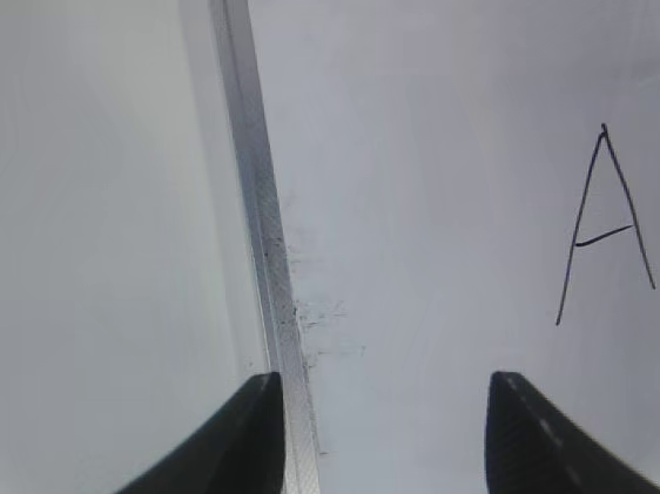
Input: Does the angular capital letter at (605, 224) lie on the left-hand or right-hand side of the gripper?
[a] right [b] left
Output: a
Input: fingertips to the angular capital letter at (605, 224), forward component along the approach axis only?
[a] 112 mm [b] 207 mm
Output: b
